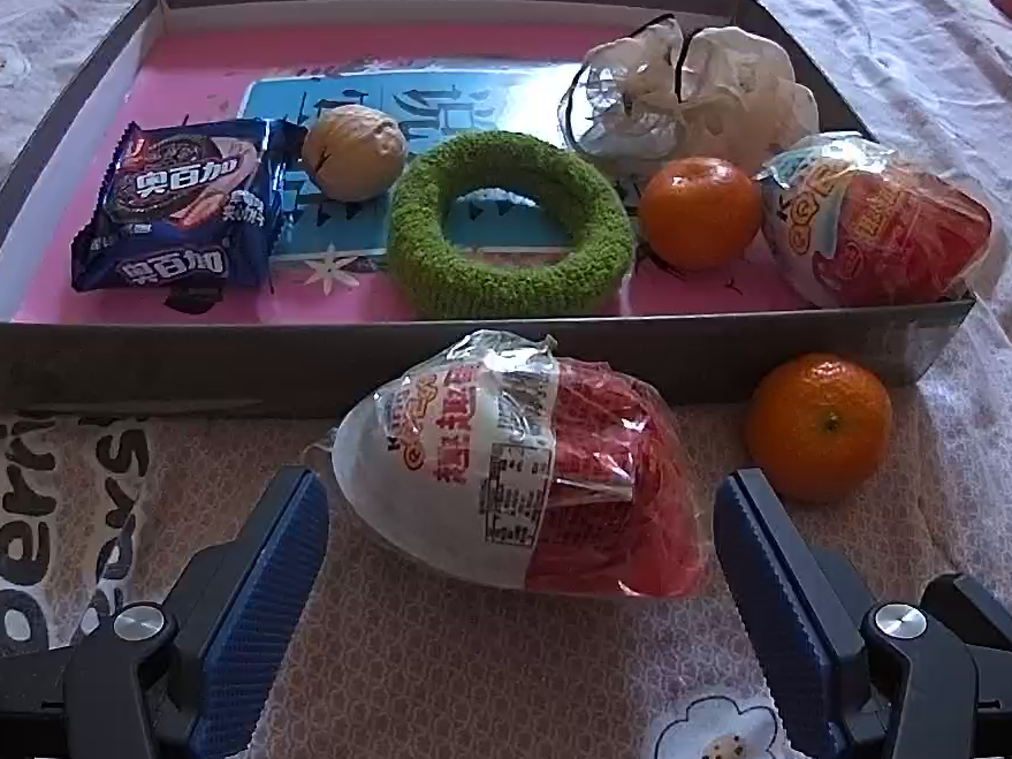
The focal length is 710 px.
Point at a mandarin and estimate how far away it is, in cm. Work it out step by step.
Location: (701, 213)
Opposite edges: (638, 215), (761, 215)
Apparent size = 761 - 638 = 123 px
Physical size ~ 3.9 cm
Depth = focal length * physical size / apparent size = 710 * 3.9 / 123 = 22.5 cm
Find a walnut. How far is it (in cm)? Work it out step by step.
Location: (356, 152)
Opposite edges: (319, 191), (383, 109)
Apparent size = sqrt((383 - 319)**2 + (191 - 109)**2) = 104 px
Physical size ~ 3.3 cm
Depth = focal length * physical size / apparent size = 710 * 3.3 / 104 = 22.5 cm
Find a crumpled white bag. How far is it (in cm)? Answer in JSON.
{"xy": [701, 86], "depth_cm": 24.0}
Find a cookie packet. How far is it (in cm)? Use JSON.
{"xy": [183, 219], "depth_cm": 19.0}
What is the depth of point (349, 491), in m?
0.137
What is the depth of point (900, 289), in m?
0.184
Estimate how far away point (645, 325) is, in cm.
17.0
